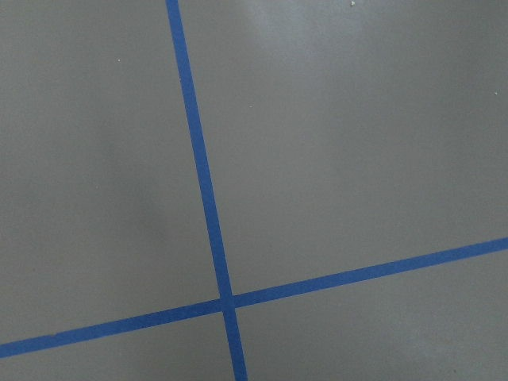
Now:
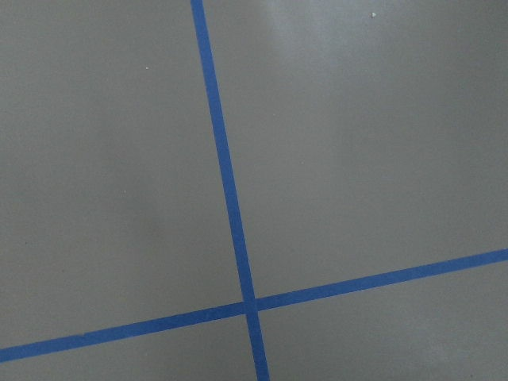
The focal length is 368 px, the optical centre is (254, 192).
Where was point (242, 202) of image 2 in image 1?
[218, 196]
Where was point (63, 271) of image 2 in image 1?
[32, 269]
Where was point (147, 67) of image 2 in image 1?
[118, 58]
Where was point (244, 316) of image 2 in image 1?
[220, 313]
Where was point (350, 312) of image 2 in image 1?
[330, 308]
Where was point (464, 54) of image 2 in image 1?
[445, 43]
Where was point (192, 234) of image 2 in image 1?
[166, 230]
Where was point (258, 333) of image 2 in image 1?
[236, 331]
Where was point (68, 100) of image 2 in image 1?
[36, 92]
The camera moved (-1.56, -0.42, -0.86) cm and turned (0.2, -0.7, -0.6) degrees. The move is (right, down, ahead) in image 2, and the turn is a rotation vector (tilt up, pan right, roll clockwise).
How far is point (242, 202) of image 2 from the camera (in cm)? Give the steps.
Match in image 1: (218, 196)
Lens distortion: small
Corrected for the turn = (218, 196) rotated by (-0.2, 0.7, 0.6) degrees = (222, 197)
Disparity in x = 222 − 242 = -20 px
Pixels from centre = 222 − 254 = -32 px
Depth = (focal length × move right − pixels from centre × move ahead) / disparity = (368 × (-1.56) − (-32) × (-0.86)) / (-20) = (-574.08 − 27.52) / (-20) = -601.6 / (-20) = 30.1 cm
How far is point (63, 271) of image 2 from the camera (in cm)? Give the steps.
Match in image 1: (32, 269)
Lens distortion: small
Corrected for the turn = (32, 269) rotated by (-0.2, 0.7, 0.6) degrees = (37, 267)
Disparity in x = 37 − 63 = -26 px
Pixels from centre = 37 − 254 = -217 px
Depth = (focal length × move right − pixels from centre × move ahead) / disparity = (368 × (-1.56) − (-217) × (-0.86)) / (-26) = (-574.08 − 186.62) / (-26) = -760.7 / (-26) = 29.3 cm
